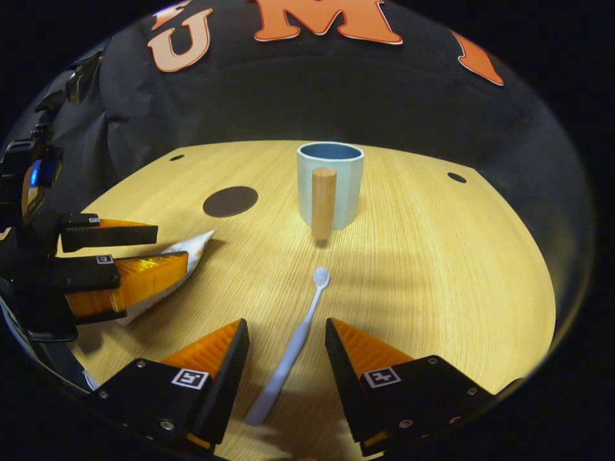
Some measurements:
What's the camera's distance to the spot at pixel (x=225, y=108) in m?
0.495

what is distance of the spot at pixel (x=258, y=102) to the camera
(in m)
0.481

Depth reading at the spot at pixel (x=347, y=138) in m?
0.543

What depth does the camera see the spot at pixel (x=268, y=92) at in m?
0.458

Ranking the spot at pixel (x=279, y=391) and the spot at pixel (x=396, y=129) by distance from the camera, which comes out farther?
spot at pixel (x=396, y=129)

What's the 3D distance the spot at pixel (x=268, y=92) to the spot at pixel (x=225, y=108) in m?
0.147

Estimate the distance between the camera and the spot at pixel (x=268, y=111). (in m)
0.507

